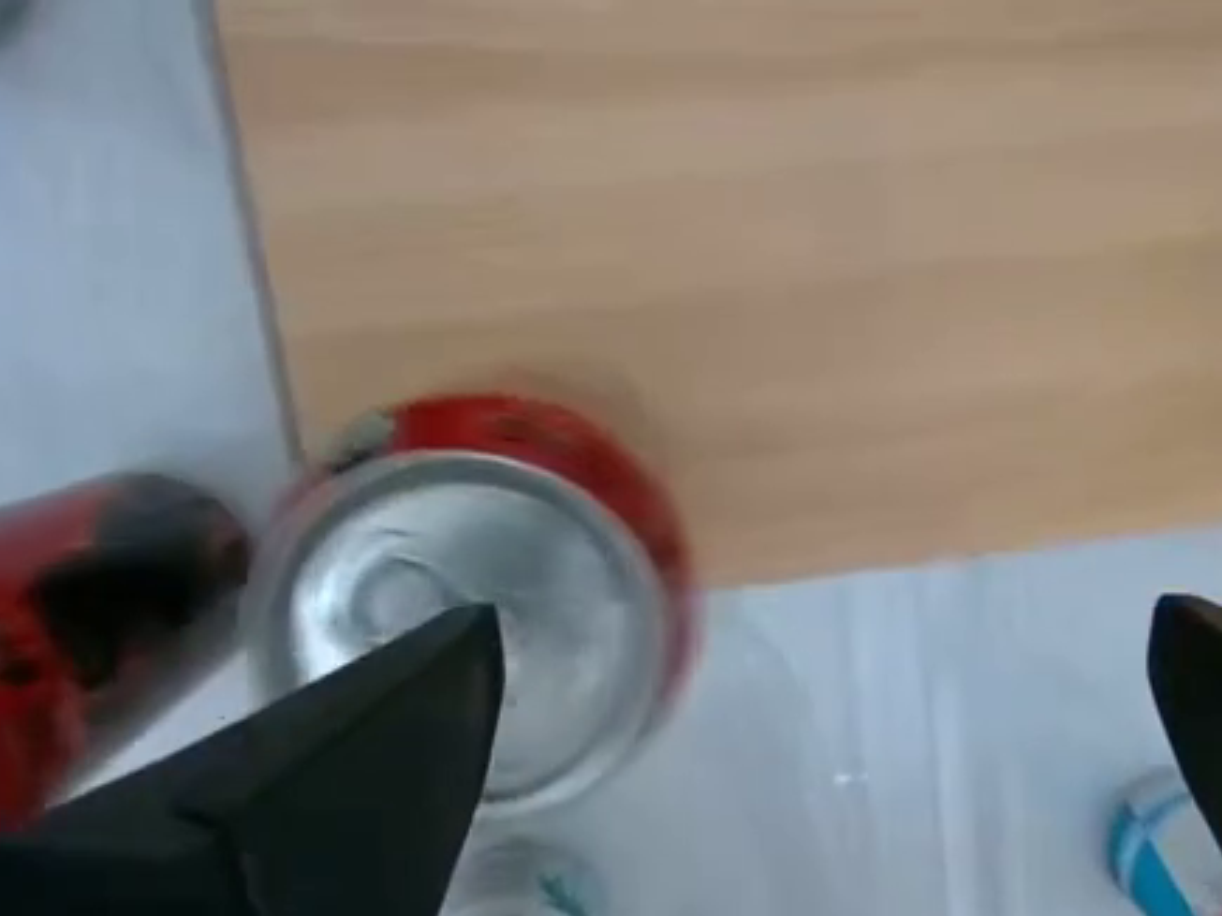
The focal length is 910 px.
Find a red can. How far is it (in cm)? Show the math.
Position in the image: (476, 501)
Edge pixels: (306, 482), (673, 695)
Size in pixels = √((673 - 306)² + (695 - 482)²) = 424 px
Physical size ≈ 5.9 cm
Depth = focal length × physical size / size in pixels = 910 × 5.9 / 424 = 12.7 cm
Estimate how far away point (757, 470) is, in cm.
24.6
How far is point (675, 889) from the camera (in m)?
0.318
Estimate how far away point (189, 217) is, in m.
0.258
